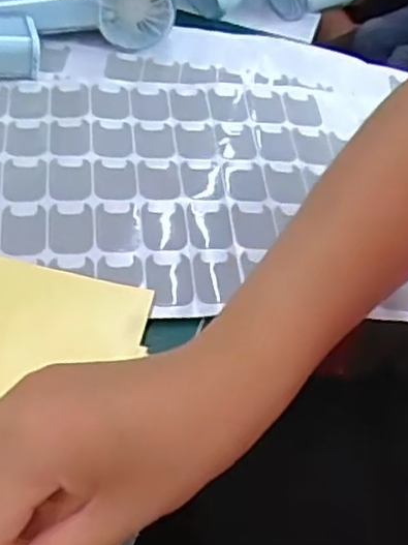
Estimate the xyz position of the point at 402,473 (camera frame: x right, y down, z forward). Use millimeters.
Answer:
(137, 139, 482)

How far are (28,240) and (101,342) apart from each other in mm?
86

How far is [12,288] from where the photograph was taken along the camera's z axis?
359 millimetres

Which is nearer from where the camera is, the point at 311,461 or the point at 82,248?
the point at 82,248

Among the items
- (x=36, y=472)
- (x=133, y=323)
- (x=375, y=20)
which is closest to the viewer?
(x=36, y=472)

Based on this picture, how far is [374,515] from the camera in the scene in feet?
1.578

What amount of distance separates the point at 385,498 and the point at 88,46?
1.258ft

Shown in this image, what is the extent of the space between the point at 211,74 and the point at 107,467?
1.114ft

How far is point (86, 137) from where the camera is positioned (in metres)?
0.443

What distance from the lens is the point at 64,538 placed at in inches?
9.51

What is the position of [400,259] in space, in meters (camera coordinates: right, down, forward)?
(0.090, -0.006, 0.327)

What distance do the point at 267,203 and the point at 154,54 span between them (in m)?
0.163

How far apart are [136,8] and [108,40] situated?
0.099ft

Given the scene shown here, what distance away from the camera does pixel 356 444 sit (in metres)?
0.487

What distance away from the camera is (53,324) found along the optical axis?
34.7 cm

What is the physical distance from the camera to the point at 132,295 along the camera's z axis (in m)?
0.363

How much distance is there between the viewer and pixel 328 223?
322mm

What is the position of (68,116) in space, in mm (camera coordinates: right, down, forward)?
(-88, -101, 454)

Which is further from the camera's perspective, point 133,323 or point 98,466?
point 133,323

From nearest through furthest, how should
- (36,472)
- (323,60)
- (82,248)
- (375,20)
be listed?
(36,472), (82,248), (323,60), (375,20)

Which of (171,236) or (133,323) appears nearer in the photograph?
(133,323)

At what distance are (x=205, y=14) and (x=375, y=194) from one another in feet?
0.989

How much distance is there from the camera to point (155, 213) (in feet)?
1.318
